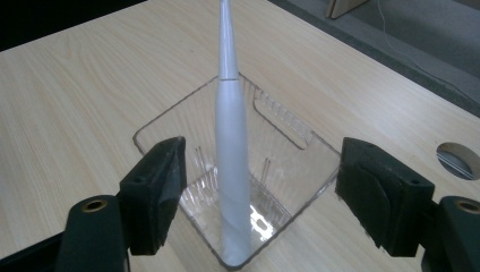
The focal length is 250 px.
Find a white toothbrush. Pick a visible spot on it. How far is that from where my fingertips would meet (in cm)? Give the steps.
Where the fingertips would meet: at (259, 150), depth ≈ 11.2 cm
White toothbrush: at (232, 141), depth ≈ 17.6 cm
Ahead = object depth - fingertip depth = 17.6 - 11.2 = 6.4 cm
Right of the fingertips ≈ -1.4 cm
Down from the fingertips ≈ -0.3 cm
Straight-line distance = √(ahead² + right² + down²) = √(6.4² + (-1.4)² + (-0.3)²) = 6.6 cm
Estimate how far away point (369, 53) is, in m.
1.477
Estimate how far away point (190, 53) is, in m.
0.384
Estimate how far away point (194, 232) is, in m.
0.231
